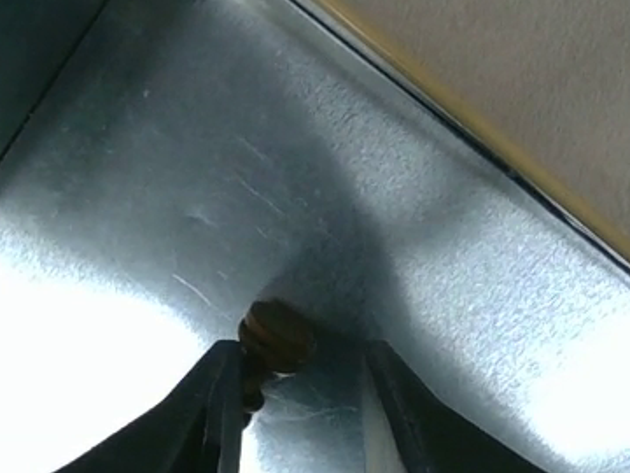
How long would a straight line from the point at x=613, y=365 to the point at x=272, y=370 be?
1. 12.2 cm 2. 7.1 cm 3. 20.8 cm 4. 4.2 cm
2.
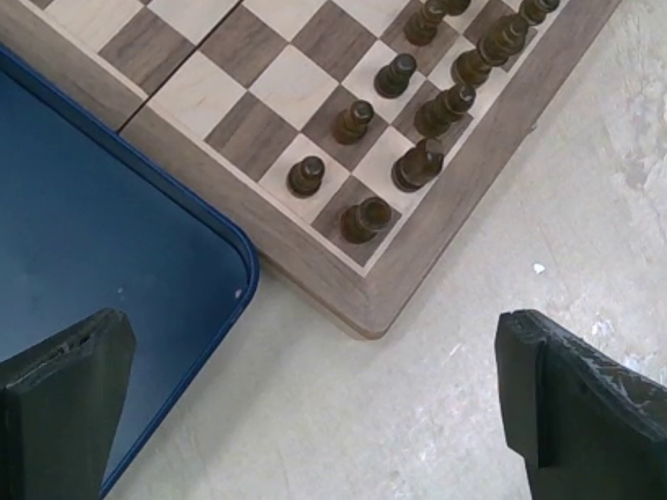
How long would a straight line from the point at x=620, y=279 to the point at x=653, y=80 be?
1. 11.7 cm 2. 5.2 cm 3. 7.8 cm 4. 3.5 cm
1.
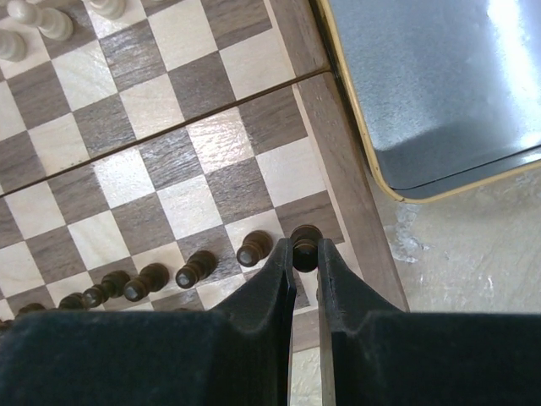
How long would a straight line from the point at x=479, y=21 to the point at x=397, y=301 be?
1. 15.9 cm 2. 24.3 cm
1.
